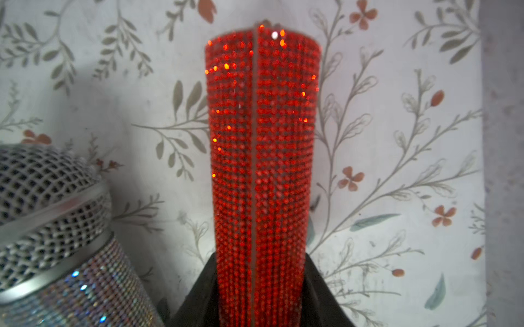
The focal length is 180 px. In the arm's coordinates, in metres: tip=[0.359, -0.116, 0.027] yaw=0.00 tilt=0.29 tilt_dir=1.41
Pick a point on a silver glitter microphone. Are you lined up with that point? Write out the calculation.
Silver glitter microphone: pixel (70, 282)
Spot straight below the gripper: (259, 246)
Gap right in the picture ≈ -0.076 m
Gap up in the picture ≈ 0.009 m (measured in the arm's xy plane; from this camera angle, the point appears below the landing spot)
Picture right, in the arm's axes = (cos(yaw), sin(yaw)) = (cos(0.00), sin(0.00)) = (1.000, 0.000)
Picture up, in the arm's axes = (-sin(yaw), cos(yaw)) = (0.000, 1.000)
Move = gap right × picture right + gap up × picture up = -0.076 × (1.000, 0.000) + 0.009 × (0.000, 1.000) = (-0.076, 0.009) m
Goal = tip + move = (0.359, -0.116) + (-0.076, 0.009) = (0.283, -0.107) m
Length of the move = √((-0.076)² + 0.009²) = 0.077 m
Lined up (within 0.02 m)? 0.077 ≥ 0.02, so no
